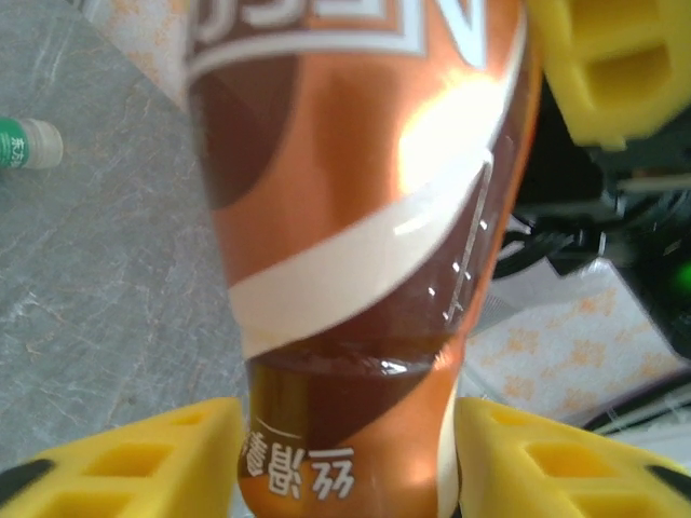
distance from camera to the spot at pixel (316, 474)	6.6 centimetres
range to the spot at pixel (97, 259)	36.4 centimetres
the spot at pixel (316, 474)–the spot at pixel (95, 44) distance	65.0 centimetres
